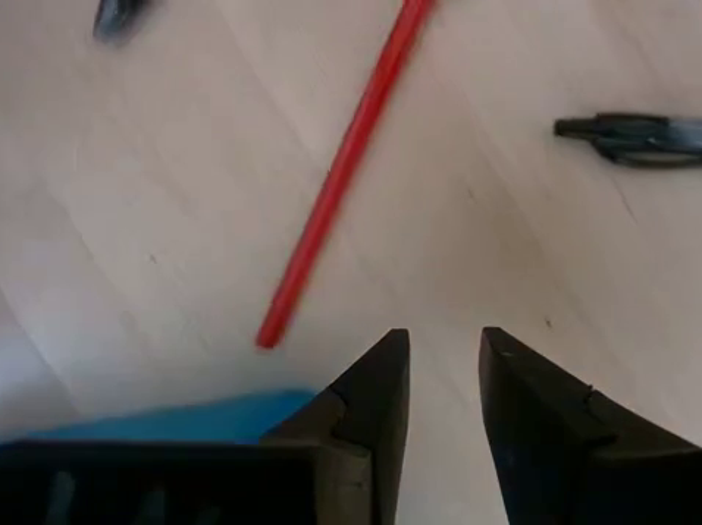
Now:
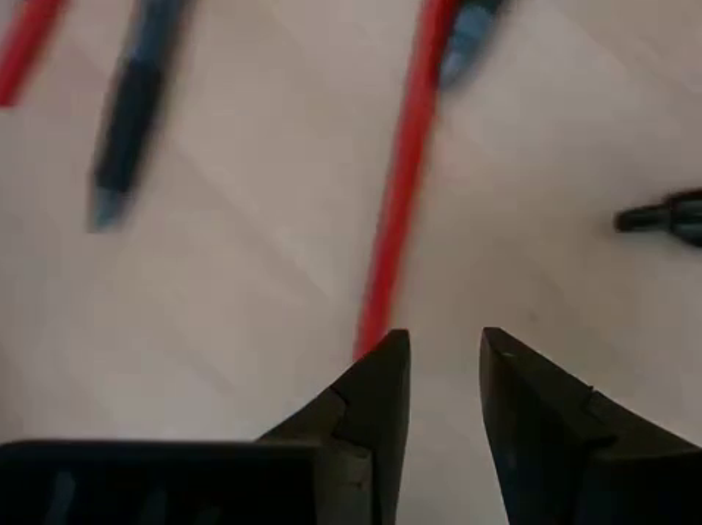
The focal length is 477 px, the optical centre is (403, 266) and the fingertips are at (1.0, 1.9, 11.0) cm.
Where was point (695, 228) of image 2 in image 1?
[611, 141]
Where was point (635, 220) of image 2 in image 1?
[568, 128]
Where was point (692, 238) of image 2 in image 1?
[608, 150]
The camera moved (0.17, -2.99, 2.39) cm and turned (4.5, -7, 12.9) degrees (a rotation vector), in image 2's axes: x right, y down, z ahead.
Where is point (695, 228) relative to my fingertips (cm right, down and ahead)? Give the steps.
In image 1: (611, 141)
Lens distortion: small
Corrected for the turn = (611, 141) rotated by (-4.5, 7, -12.9) degrees = (647, 123)
Parallax in y = 123 - 228 = -105 px
Pixels from centre = 123 - 266 = -143 px
Depth = (focal length * move down - pixels from centre * move ahead) / parallax = (477 * (-2.99) - (-143) * 2.39) / (-105) = (-1426.23 - (-341.77)) / (-105) = -1084.46 / (-105) = 10.3 cm
Right of the camera = (x - centre x) * depth / focal length = (695 - 403) * 10.3 / 477 = 6.3 cm
Down from the camera = (y - centre y) * depth / focal length = (228 - 266) * 10.3 / 477 = -0.8 cm
From the fingertips = (right, down, depth) - fingertips = (6.3, -0.8, 10.3) - (1.0, 1.9, 11.0) = (5.3, -2.7, -0.7) cm
Between the fingers? no
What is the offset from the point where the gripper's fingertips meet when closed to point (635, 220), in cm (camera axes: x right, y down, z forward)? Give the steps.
In image 1: (568, 128)
Lens distortion: small
Corrected for the turn = (568, 128) rotated by (-4.5, 7, -12.9) degrees = (599, 122)
Parallax in y = 122 - 220 = -98 px
Pixels from centre = 122 - 266 = -144 px
Depth = (focal length * move down - pixels from centre * move ahead) / parallax = (477 * (-2.99) - (-144) * 2.39) / (-98) = (-1426.23 - (-344.16)) / (-98) = -1082.07 / (-98) = 11.0 cm
Right of the camera = (x - centre x) * depth / focal length = (635 - 403) * 11.0 / 477 = 5.4 cm
Down from the camera = (y - centre y) * depth / focal length = (220 - 266) * 11.0 / 477 = -1.1 cm
From the fingertips = (right, down, depth) - fingertips = (5.4, -1.1, 11.0) - (1.0, 1.9, 11.0) = (4.4, -3.0, 0.0) cm
Between the fingers? no
